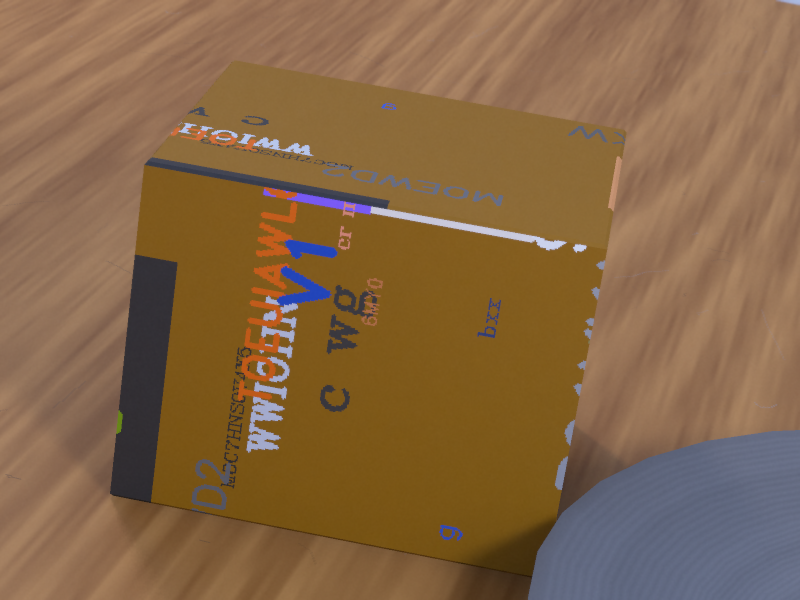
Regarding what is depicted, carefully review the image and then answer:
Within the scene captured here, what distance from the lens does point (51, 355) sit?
59.8 centimetres

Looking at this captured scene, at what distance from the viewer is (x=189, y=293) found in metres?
0.506

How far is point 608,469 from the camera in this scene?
0.581 meters

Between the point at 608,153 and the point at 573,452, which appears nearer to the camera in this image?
the point at 608,153

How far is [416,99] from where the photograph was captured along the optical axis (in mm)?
572

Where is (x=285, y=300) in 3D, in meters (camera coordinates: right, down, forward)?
(-0.026, 0.000, 0.503)

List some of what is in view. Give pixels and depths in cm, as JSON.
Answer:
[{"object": "box", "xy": [364, 314], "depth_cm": 50.1}]

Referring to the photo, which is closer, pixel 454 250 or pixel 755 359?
pixel 454 250

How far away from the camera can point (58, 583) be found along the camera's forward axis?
48.6 cm

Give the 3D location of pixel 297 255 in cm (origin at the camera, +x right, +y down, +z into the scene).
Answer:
(-2.3, -1.0, 49.9)

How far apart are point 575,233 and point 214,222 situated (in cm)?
8.2

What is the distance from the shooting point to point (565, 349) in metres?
0.497

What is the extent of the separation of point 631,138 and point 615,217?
0.100 metres

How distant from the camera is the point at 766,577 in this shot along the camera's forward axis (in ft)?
1.699

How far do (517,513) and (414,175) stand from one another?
0.083 m

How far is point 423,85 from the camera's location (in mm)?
893

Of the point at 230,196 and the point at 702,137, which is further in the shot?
the point at 702,137

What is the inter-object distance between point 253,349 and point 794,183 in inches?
15.14
